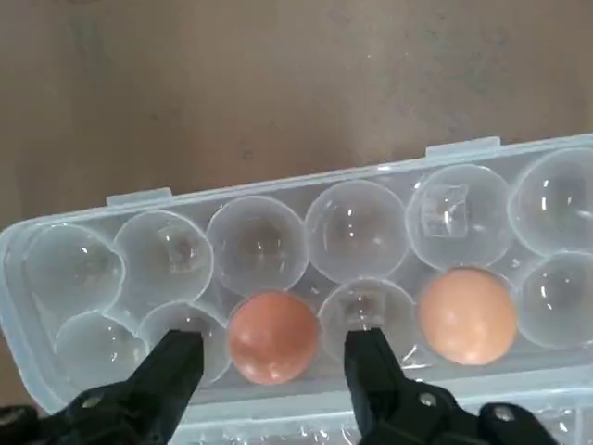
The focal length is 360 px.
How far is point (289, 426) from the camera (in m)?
0.18
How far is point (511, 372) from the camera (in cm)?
17.6
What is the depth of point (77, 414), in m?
0.09
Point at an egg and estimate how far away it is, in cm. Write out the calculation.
Location: (466, 310)
Endpoints: (467, 268), (467, 364)
Size in the image = 364 - 268 = 96 px
Real size ≈ 4.2 cm
Distance = focal length · real size / size in the image = 360 · 4.2 / 96 = 15.8 cm
